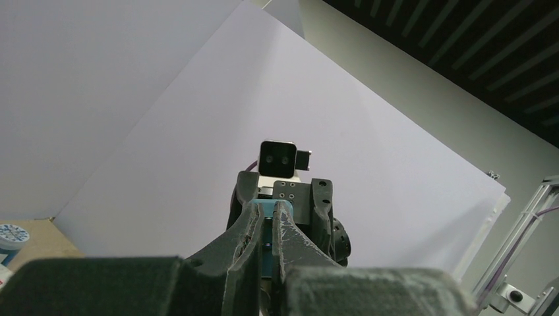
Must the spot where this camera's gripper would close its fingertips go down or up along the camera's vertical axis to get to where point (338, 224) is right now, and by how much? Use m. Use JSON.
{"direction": "down", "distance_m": 0.056}

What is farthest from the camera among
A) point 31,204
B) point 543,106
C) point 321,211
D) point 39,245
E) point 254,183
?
point 543,106

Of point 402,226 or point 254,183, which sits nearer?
point 254,183

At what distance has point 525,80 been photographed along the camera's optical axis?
7.498 feet

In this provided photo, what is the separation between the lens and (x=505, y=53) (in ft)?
7.247

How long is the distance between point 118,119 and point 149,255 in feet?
1.321

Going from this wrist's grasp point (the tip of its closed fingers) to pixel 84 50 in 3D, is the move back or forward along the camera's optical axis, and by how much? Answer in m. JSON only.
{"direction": "forward", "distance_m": 0.468}

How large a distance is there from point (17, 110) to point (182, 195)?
41.3 cm

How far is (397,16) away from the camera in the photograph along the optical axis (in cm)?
249.4

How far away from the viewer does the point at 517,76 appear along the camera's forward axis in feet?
7.531

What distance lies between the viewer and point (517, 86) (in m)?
2.361

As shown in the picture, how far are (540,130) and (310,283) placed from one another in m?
3.276

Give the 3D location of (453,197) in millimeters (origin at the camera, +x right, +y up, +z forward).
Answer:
(498, -109, 827)

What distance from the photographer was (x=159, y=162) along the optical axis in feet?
2.817

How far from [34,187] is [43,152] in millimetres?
114

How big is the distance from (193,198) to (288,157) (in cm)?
58.3

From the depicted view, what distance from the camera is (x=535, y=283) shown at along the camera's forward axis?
211.3 cm

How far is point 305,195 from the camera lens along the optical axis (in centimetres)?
28.9

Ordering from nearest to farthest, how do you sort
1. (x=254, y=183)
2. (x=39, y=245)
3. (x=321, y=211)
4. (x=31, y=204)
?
(x=321, y=211) < (x=254, y=183) < (x=39, y=245) < (x=31, y=204)

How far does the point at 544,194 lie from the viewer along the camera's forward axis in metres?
0.766

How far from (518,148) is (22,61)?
3.146 meters

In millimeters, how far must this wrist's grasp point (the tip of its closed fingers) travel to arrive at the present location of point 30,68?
671

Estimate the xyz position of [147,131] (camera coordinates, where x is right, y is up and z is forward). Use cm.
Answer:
(-42.4, 9.2, 88.1)

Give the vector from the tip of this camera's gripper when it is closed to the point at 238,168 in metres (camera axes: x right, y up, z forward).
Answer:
(-0.127, 0.001, 0.694)

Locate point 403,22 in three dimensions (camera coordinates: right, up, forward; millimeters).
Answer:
(1061, 1228, 2498)

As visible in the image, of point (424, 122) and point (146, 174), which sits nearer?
point (146, 174)

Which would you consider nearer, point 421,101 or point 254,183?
point 254,183
